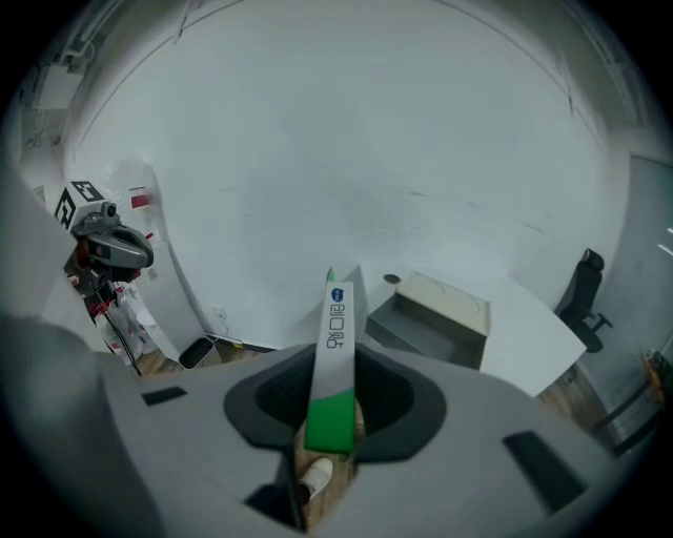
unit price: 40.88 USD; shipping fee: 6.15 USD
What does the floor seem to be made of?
The floor seems to be made of wood or wood-look planks.
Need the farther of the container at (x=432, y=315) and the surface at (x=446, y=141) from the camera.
The surface at (x=446, y=141)
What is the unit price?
The unit price is 40.88 USD.
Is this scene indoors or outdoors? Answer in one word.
Indoors
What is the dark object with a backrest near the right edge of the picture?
It is a black office chair.
